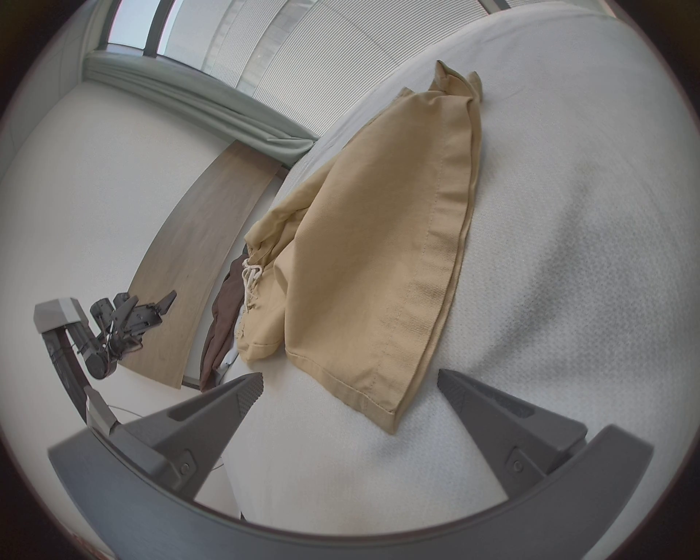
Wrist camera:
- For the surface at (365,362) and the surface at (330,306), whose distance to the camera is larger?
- My answer is the surface at (330,306).
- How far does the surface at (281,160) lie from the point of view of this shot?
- Around 1.107 m.
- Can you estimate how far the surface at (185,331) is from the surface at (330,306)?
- Somewhere around 0.941 m.
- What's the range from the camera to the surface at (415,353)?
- That's 0.080 m.
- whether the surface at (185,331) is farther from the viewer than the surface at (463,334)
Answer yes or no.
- yes
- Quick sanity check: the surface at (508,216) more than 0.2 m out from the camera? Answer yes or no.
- no
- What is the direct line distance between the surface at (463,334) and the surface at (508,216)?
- approx 0.058 m
